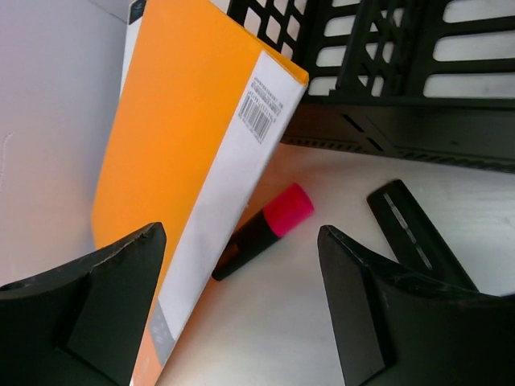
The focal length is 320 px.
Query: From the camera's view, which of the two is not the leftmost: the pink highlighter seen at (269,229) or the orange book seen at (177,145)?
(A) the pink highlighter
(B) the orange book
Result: A
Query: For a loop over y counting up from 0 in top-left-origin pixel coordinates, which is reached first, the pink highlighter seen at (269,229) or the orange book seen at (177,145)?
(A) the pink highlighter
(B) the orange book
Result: B
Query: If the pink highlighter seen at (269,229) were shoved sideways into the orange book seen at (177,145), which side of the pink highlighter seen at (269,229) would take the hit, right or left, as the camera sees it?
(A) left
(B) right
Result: A
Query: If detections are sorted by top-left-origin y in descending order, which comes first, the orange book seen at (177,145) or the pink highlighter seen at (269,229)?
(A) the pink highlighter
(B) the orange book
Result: A
